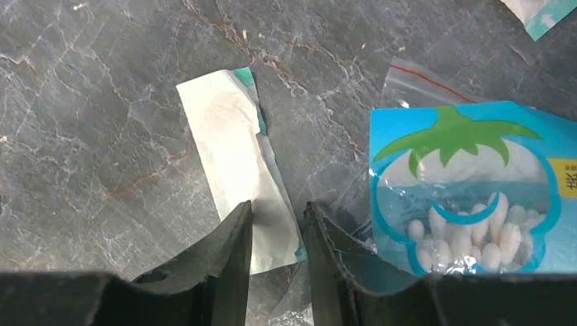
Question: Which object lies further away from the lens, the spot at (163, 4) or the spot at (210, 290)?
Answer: The spot at (163, 4)

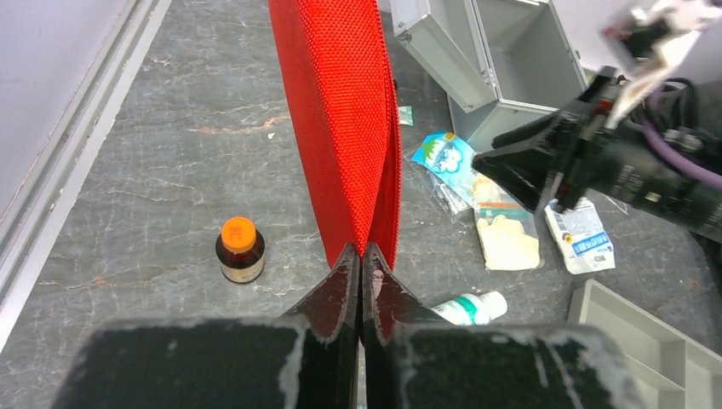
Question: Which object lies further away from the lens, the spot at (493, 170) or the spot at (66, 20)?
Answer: The spot at (66, 20)

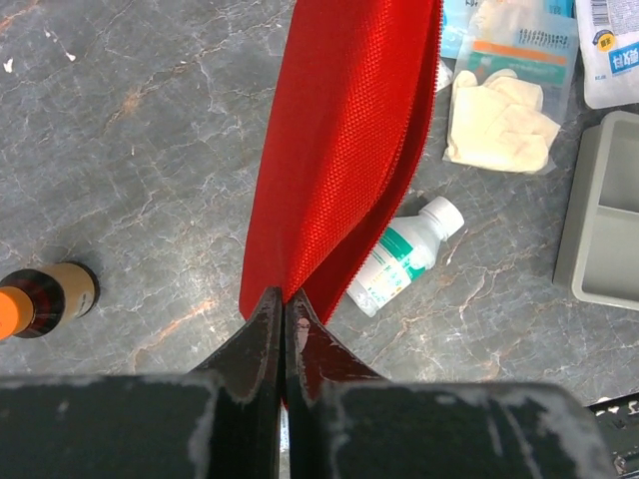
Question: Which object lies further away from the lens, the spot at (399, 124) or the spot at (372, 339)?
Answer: The spot at (372, 339)

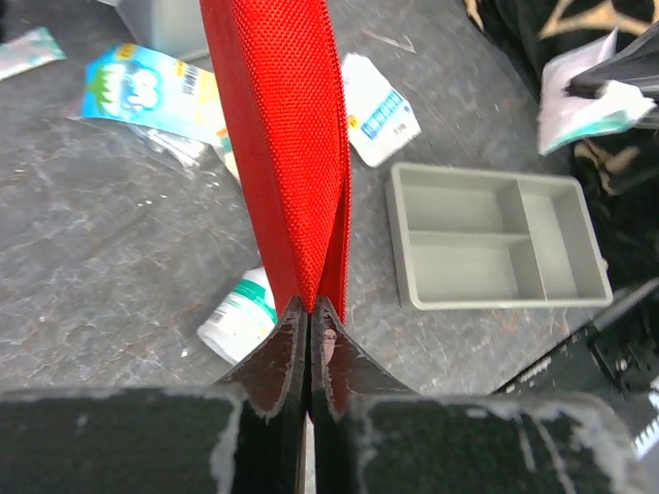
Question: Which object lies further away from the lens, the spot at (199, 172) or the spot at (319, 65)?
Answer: The spot at (199, 172)

